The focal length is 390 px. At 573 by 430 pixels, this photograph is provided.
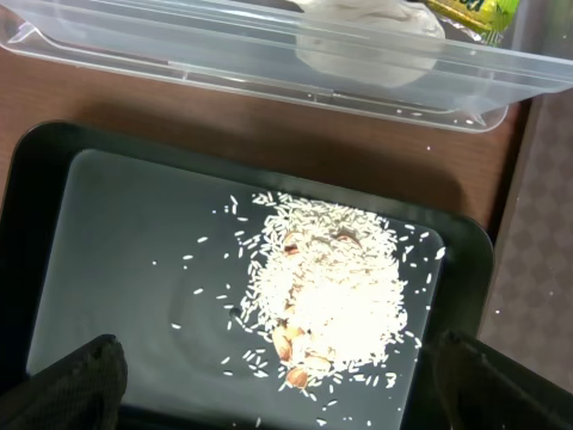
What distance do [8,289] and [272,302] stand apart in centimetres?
15.5

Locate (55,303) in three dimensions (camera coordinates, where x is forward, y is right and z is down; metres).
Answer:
(0.243, -0.148, 0.057)

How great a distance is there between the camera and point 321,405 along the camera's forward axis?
9.98 inches

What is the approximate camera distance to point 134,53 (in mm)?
237

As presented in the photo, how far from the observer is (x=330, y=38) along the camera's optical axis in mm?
154

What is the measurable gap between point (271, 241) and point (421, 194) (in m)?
0.103

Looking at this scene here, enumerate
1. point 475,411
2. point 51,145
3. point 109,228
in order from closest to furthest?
point 475,411, point 51,145, point 109,228

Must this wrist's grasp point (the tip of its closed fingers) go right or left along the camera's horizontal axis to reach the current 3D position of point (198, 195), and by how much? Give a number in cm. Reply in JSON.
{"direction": "left", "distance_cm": 5.2}

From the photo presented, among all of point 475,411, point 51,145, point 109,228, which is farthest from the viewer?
point 109,228

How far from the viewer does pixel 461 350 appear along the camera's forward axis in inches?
3.16

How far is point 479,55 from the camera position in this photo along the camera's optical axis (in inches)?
6.06

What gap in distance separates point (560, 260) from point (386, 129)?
0.145 metres

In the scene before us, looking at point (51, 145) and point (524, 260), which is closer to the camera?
point (51, 145)

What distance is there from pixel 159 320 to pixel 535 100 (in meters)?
0.281

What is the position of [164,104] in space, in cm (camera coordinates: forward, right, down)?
(24.5, -7.8, -7.0)

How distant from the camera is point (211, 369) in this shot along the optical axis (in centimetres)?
24.9

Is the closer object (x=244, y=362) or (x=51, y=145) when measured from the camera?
(x=51, y=145)

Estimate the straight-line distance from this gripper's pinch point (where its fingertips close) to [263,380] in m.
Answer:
0.172

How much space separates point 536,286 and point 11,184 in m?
0.323

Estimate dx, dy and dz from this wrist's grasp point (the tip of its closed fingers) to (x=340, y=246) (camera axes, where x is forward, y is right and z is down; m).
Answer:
(0.151, 0.037, -0.014)

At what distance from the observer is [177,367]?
24.8 centimetres

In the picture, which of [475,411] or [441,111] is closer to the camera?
[475,411]

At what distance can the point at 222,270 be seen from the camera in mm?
247

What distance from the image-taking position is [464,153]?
25.5 cm

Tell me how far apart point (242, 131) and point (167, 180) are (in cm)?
5.7

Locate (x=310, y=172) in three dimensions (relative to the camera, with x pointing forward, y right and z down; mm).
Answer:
(251, 15, -27)

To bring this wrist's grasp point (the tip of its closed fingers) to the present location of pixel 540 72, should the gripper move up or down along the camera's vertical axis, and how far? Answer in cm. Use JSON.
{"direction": "up", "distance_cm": 9.1}
